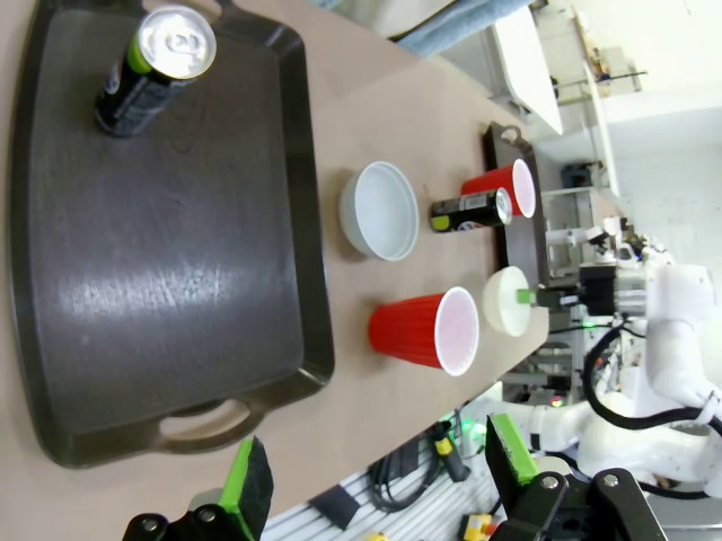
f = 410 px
**how far away is the spot at pixel 546,374 from the camera in this shot
Reply in plain English.**
I'd estimate 2.548 m.

**Say which is more distant from the camera: the spot at pixel 163,363 or the spot at pixel 628,62. Reply in plain English.**
Probably the spot at pixel 628,62.

**Compute the depth of the spot at pixel 575,152 in camera coordinates. Reply in plain English.**
The camera is 3.691 m from the spot at pixel 575,152.

**Distance from camera to the spot at pixel 280,63: does it exceed 0.95 m? Yes or no?**
No.

**What's the depth of the spot at pixel 164,184 in this frame? Reply in plain English.**
Roughly 0.311 m from the viewpoint.

**Work out how far the spot at pixel 163,363 is from the spot at pixel 164,184. Reply in plain English.**
Around 0.148 m.

